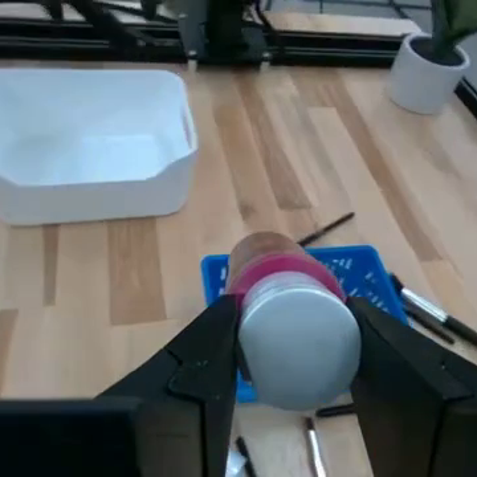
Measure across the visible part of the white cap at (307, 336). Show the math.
Physical size ≈ 2.4 cm
Edge pixels: (245, 356), (355, 321)
Apparent size = √((355 - 245)² + (356 - 321)²) = 115 px
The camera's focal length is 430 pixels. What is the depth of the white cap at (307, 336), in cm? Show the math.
Distance = focal length × physical size / apparent size = 430 × 2.4 / 115 = 9.0 cm
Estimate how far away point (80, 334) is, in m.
0.35
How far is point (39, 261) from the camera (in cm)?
38.2
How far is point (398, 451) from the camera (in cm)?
7.3
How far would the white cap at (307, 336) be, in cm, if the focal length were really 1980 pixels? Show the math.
Distance = focal length × physical size / apparent size = 1980 × 2.4 / 115 = 41.3 cm
